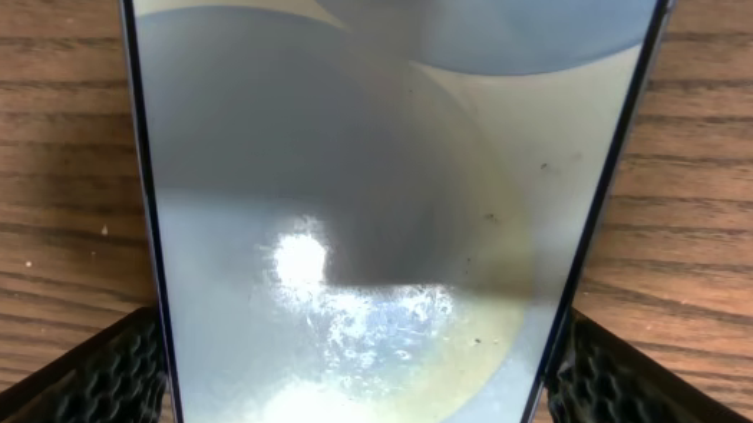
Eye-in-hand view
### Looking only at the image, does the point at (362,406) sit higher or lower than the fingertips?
Lower

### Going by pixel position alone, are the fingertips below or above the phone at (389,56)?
Below

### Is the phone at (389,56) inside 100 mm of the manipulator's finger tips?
Yes

